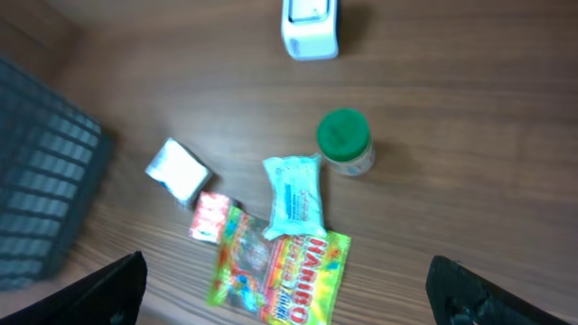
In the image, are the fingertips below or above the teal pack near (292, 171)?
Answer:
Below
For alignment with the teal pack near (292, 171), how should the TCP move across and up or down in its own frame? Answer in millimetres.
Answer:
6 mm to the right and 122 mm down
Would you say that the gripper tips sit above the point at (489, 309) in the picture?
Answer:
Yes
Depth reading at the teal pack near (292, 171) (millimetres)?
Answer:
Around 435 mm
